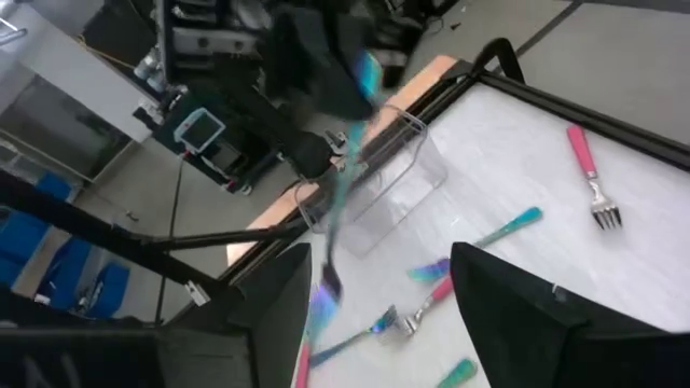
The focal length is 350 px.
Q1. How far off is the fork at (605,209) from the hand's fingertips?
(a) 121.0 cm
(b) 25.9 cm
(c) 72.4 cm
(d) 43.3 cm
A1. (d) 43.3 cm

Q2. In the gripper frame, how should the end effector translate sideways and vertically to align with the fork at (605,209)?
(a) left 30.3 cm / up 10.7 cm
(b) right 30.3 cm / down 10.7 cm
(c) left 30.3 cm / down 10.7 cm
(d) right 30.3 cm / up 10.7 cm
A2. (b) right 30.3 cm / down 10.7 cm

